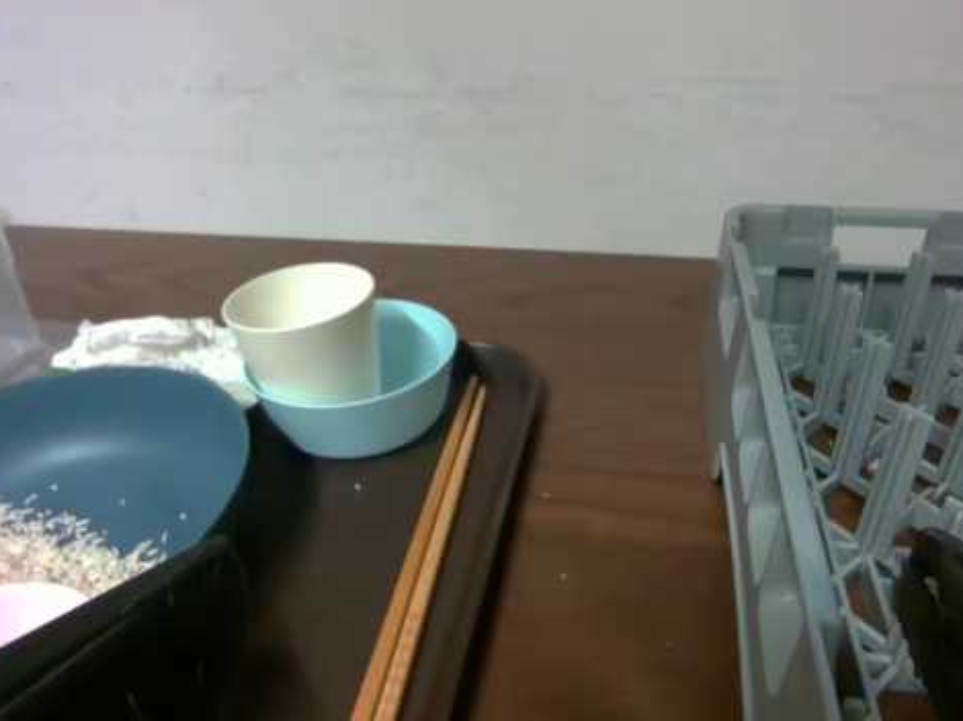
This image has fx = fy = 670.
### Which is the shorter reach from the fingertips, the white cup at x=318, y=343 or the dark-blue bowl at x=113, y=441?
the white cup

### lateral offset of the small light-blue bowl at x=365, y=427 from the gripper fingers? Measure in cm.
left by 11 cm

### Estimate how far from the lens the small light-blue bowl at x=365, y=427 is. Measure in cm.
35 cm

